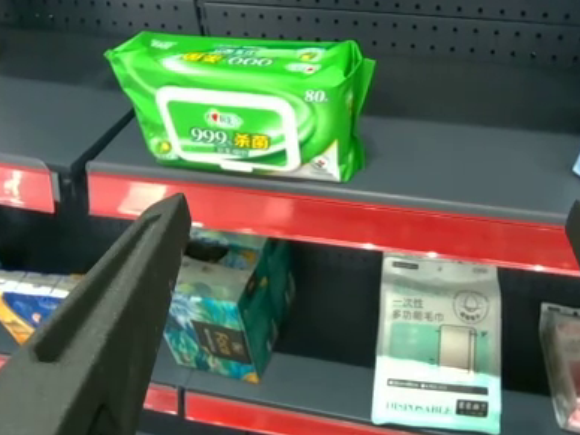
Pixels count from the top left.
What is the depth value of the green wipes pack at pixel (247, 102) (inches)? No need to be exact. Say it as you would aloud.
Fifteen inches
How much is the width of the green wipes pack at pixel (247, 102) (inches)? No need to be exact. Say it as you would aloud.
Four inches
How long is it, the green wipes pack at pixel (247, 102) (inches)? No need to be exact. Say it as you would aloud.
Eight inches
